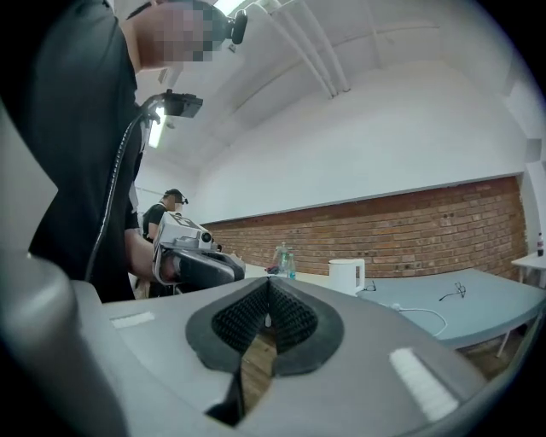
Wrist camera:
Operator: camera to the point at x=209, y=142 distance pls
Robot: 7.9 feet
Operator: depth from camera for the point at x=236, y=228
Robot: 6.8 feet
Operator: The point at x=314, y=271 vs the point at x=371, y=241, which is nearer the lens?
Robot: the point at x=371, y=241
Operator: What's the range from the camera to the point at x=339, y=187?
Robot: 3.4 feet
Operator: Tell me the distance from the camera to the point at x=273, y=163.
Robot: 5.2 feet
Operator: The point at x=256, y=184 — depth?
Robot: 5.6 feet
